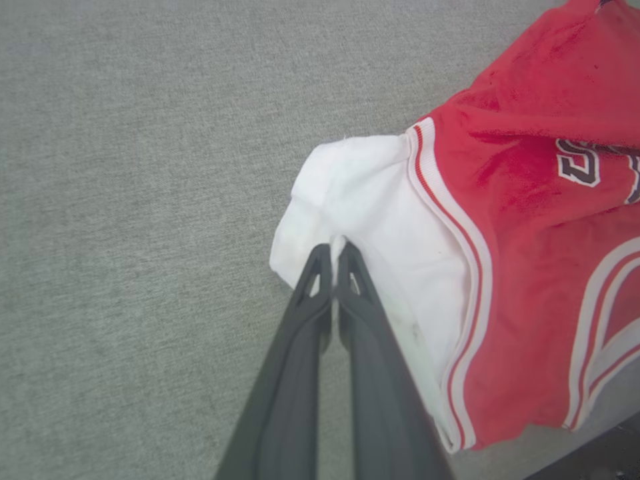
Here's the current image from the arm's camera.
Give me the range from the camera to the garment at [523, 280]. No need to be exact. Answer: 16 centimetres
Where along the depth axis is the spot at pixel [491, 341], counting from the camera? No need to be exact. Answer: 15 centimetres
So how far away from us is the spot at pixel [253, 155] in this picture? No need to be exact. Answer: 17 centimetres
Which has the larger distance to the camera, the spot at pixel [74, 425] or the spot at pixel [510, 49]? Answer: The spot at pixel [510, 49]
